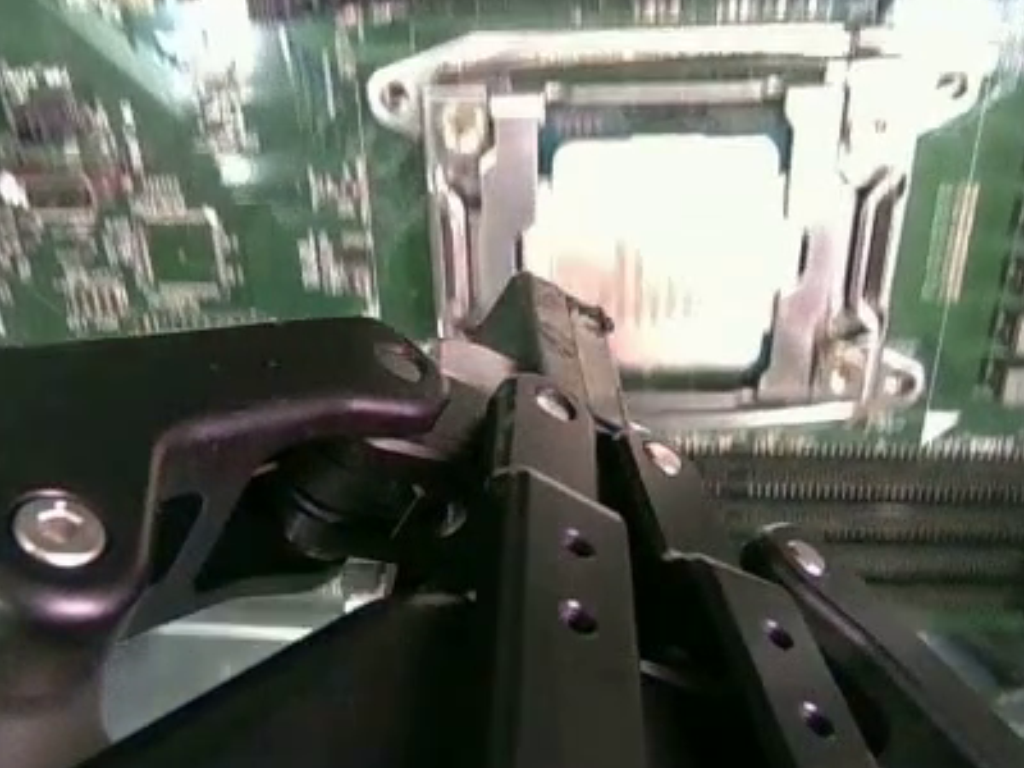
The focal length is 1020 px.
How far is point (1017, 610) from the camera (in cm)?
21.6
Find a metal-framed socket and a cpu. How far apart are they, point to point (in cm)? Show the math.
Metal-framed socket: pixel (428, 167), depth ≈ 18.3 cm
Cpu: pixel (697, 249), depth ≈ 18.2 cm
Offset across the image ≈ 5.0 cm
Depth offset = 18.3 − 18.2 = 0.1 cm
Distance = √(offset across the image² + depth offset²) = √(5.0² + 0.1²) = 5.0 cm
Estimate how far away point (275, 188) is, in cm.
19.4
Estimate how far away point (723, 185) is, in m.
0.176
